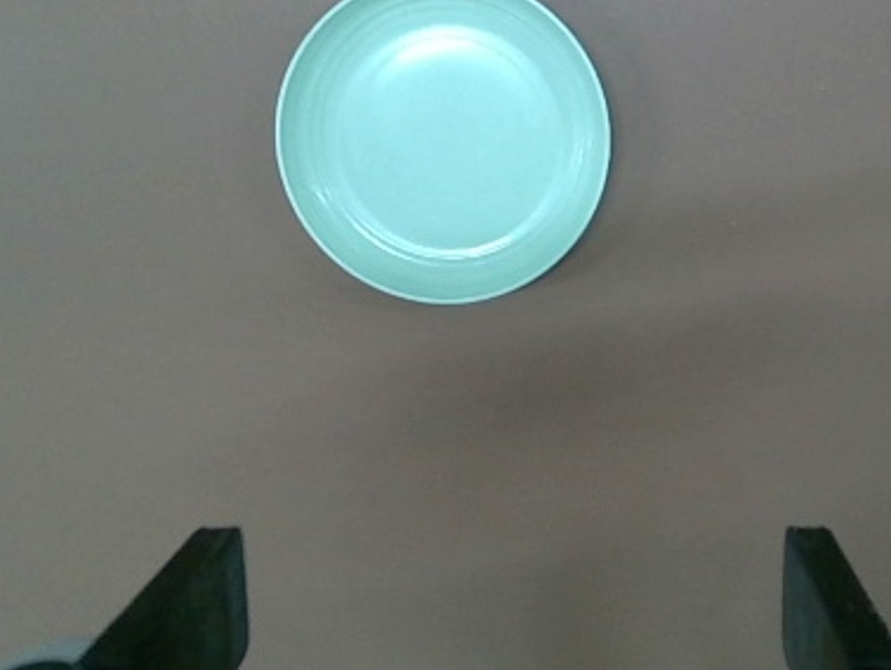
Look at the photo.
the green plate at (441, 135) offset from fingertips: 7.1 centimetres left, 6.7 centimetres up, 39.8 centimetres forward
